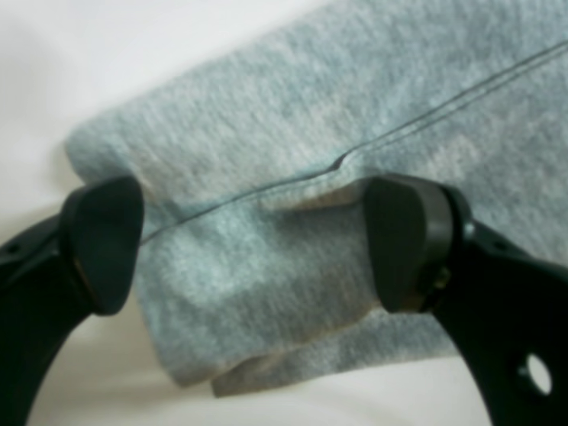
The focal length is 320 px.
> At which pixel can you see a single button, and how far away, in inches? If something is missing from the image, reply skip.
skip
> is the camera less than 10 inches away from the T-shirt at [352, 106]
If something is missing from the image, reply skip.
Yes.
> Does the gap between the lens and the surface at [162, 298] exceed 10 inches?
No.
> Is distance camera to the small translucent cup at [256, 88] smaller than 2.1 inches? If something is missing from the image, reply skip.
skip
